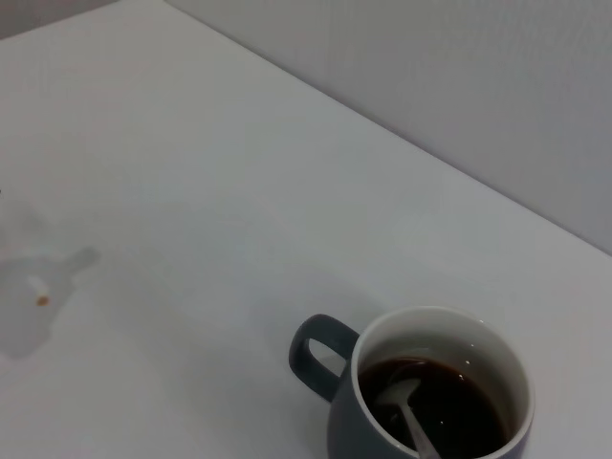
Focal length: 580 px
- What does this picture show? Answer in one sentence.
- It shows a dark mug of brown liquid with a spoon-like utensil in it, standing on a white surface.
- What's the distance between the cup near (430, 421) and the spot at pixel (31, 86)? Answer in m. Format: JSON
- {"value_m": 0.457}
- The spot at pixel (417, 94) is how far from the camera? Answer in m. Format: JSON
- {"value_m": 0.468}
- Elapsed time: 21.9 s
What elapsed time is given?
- The elapsed time given is 21.9 s.
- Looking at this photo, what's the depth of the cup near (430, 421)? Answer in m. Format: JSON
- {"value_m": 0.294}
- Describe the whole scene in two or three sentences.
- A dark grey mug with a pale interior sits on a plain white surface, holding a dark brown liquid and a utensil that looks like a spoon. A pale grey vertical surface runs along the back. On the left there is a faint grey patch with a small orange-brown spot.
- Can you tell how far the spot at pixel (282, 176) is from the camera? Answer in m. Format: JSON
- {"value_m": 0.464}
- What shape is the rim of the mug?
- The rim is round.
